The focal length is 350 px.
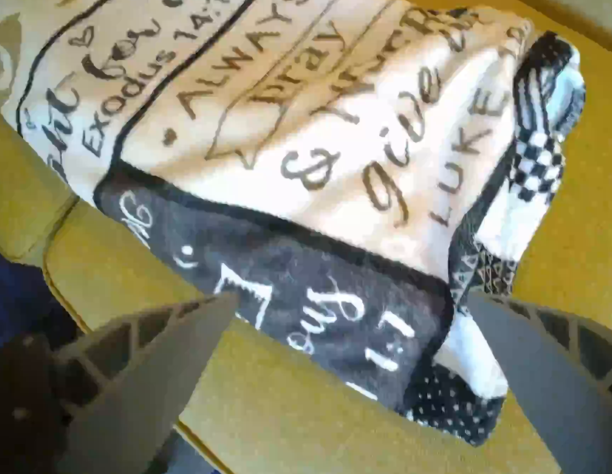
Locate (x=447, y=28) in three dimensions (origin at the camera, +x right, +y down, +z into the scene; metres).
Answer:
(0.107, -0.161, 0.233)

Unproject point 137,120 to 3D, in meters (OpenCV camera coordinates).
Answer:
(-0.139, -0.093, 0.276)

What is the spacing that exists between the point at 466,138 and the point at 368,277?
0.120 m

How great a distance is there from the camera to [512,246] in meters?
0.232

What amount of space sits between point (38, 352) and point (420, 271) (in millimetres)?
217

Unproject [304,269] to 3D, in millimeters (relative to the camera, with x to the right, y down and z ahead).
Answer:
(-2, 23, 246)

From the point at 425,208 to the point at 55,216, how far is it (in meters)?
0.417

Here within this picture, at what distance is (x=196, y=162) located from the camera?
25.2 centimetres

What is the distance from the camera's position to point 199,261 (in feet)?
0.918

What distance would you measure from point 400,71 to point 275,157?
0.354ft

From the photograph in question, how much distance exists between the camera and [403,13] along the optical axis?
0.265m

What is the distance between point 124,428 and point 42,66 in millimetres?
404

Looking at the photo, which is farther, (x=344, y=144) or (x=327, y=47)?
(x=327, y=47)

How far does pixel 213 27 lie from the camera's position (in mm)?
304

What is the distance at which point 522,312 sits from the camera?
0.083 meters

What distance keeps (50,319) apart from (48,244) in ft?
2.604

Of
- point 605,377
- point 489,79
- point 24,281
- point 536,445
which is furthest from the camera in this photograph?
point 24,281

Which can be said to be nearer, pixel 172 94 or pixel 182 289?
pixel 172 94

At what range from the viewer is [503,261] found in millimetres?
232

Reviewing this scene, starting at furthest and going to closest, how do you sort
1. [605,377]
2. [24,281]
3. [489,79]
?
[24,281]
[489,79]
[605,377]

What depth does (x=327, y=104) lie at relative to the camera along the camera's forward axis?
9.03 inches

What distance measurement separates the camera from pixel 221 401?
0.307m

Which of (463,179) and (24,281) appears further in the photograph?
(24,281)
